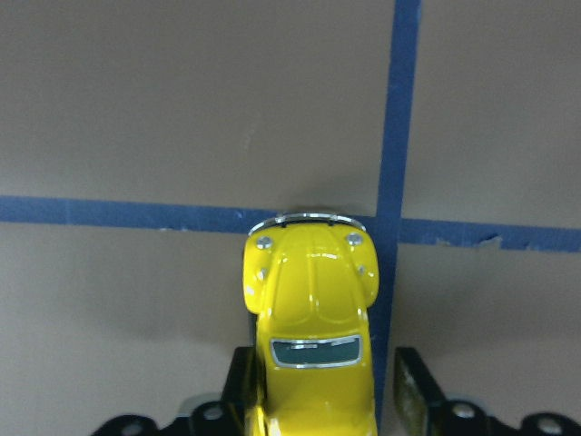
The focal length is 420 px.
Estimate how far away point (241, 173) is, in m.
0.159
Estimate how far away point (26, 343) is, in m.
0.164
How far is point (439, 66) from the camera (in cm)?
15.8
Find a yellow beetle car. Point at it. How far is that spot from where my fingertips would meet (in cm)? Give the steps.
Where the fingertips would meet: at (325, 370), depth ≈ 16.0 cm
Yellow beetle car: at (311, 274), depth ≈ 13.6 cm
Ahead = object depth − fingertip depth = 13.6 − 16.0 = -2.4 cm
Right of the fingertips ≈ -0.6 cm
Down from the fingertips ≈ -4.0 cm
Distance = √(ahead² + right² + down²) = √((-2.4)² + (-0.6)² + (-4.0)²) = 4.7 cm
